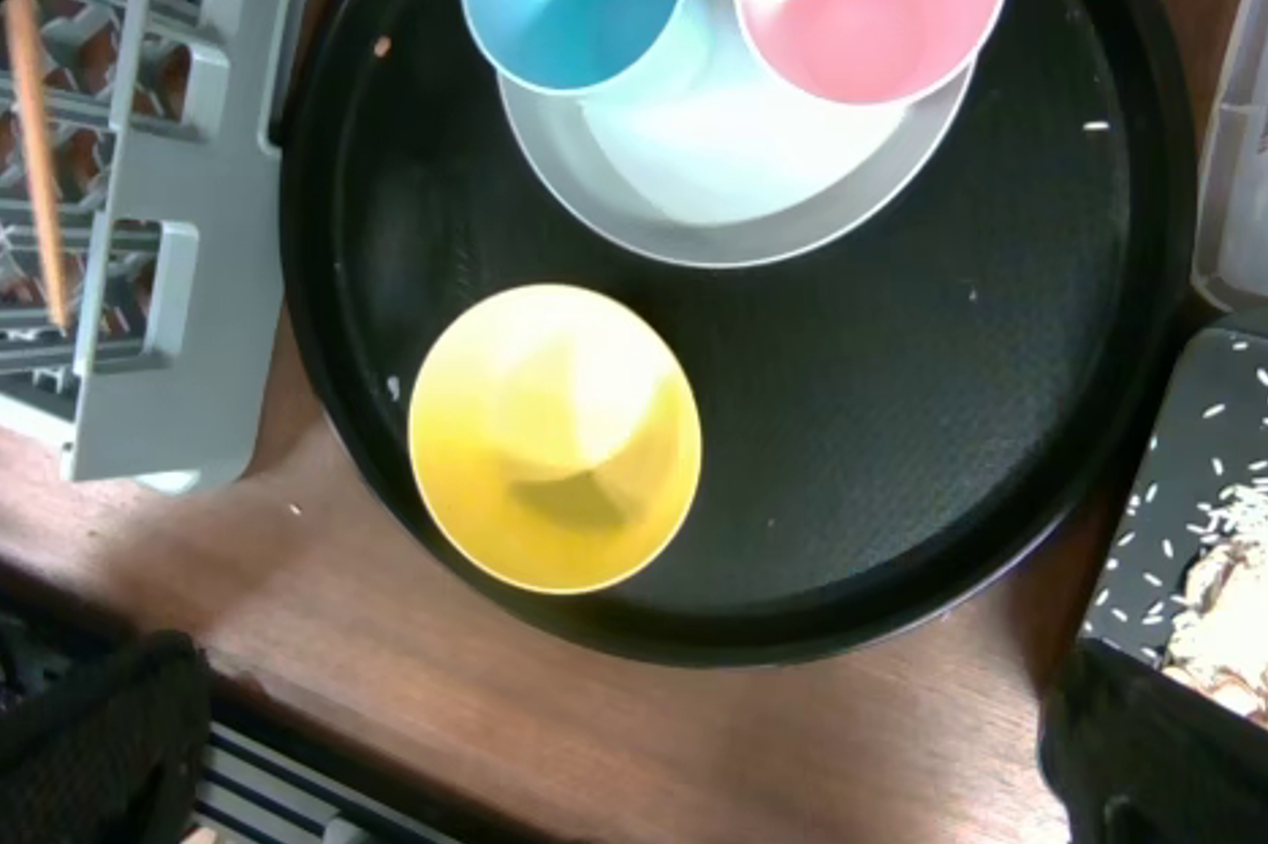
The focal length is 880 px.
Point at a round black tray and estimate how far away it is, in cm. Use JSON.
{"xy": [921, 362], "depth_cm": 34.7}
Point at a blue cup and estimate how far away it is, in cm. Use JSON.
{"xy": [585, 9], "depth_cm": 34.5}
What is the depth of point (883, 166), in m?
0.339
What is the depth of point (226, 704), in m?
0.459
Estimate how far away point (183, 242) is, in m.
0.346
